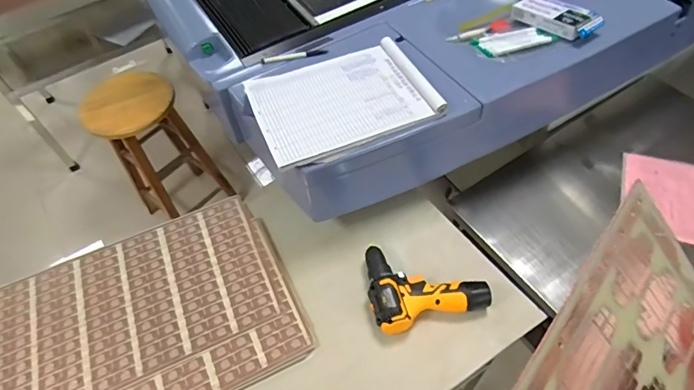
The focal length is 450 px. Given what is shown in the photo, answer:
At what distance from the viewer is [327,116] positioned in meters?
0.787

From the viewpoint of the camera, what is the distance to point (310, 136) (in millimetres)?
757

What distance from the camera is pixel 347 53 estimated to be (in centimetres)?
88.6

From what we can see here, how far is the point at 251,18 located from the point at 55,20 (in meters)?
1.568

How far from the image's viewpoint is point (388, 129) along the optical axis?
0.749m

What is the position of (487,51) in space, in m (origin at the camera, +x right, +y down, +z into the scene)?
(0.268, -0.274, 0.857)

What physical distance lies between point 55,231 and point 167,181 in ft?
1.651

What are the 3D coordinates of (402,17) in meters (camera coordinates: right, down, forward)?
(0.114, -0.368, 0.930)

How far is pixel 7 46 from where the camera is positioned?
6.487ft

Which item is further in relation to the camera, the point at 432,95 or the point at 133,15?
the point at 133,15

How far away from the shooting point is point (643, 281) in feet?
0.442

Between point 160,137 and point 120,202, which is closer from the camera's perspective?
point 160,137

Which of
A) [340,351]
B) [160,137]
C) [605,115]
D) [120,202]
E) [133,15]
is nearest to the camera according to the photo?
[340,351]

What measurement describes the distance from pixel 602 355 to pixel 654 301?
0.030 meters

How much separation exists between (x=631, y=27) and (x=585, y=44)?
148 millimetres

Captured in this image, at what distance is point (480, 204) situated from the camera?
1.002 meters

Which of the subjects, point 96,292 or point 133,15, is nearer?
point 96,292

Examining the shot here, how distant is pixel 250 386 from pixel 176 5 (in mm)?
919

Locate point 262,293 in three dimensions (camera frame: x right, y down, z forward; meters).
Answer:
(-0.155, 0.182, 0.828)

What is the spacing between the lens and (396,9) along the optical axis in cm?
94.7

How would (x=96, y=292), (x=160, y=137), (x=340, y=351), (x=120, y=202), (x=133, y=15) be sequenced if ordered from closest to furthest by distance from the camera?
(x=340, y=351)
(x=96, y=292)
(x=160, y=137)
(x=120, y=202)
(x=133, y=15)

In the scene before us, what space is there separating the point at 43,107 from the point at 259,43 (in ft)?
6.286

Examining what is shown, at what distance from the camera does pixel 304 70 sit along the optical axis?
0.838 metres
